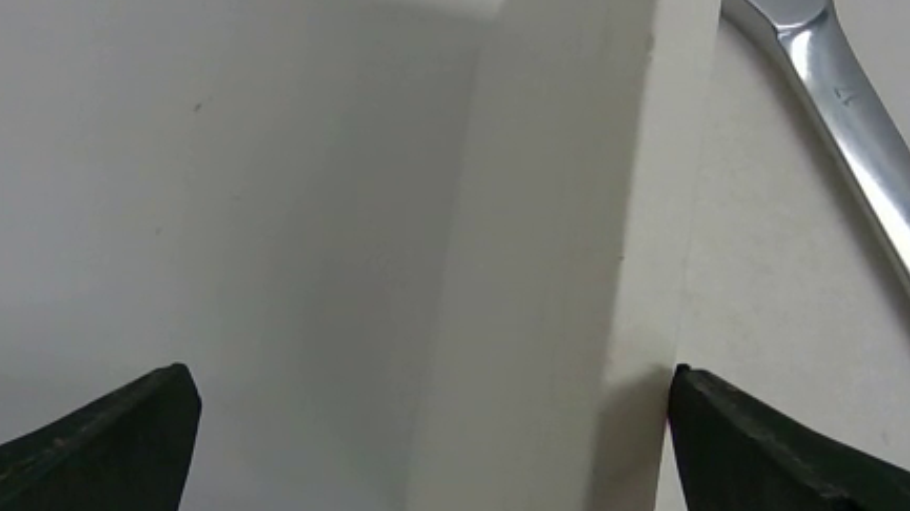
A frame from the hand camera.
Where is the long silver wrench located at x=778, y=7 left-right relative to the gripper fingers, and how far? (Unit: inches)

3.2 right

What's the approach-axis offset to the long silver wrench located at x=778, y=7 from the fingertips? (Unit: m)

0.090

